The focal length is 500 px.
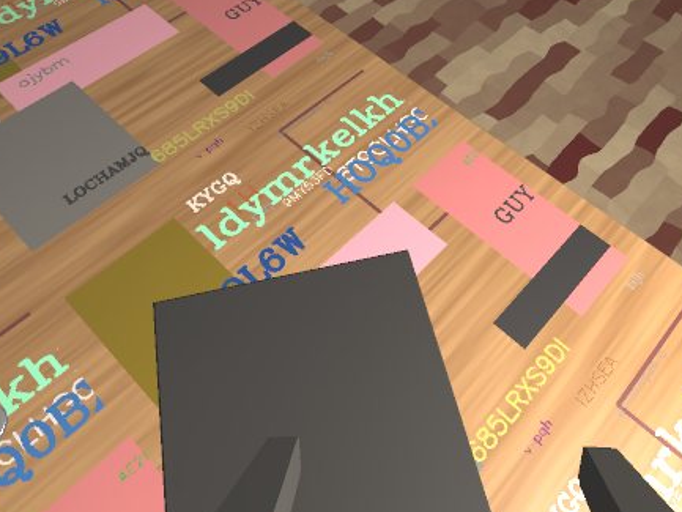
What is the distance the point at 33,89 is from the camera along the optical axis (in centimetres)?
30.8

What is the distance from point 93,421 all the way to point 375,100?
220mm

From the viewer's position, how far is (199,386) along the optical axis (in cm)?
15.0

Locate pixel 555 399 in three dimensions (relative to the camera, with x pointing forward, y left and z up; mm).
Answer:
(213, -95, -63)

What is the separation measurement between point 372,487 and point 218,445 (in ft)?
0.146

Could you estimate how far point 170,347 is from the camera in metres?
0.156

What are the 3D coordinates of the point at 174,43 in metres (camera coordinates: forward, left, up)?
(0.324, 0.104, 0.133)

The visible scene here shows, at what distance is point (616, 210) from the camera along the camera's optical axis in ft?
3.795

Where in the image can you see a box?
[328, 391]

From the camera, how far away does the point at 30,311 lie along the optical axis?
0.795 feet

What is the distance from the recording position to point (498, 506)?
195mm

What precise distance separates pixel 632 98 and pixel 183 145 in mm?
1411

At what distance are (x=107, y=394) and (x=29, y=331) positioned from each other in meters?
0.050

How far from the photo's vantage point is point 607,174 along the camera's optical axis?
3.959 feet

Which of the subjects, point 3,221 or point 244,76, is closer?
point 3,221

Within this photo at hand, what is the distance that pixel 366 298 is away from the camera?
0.527 ft
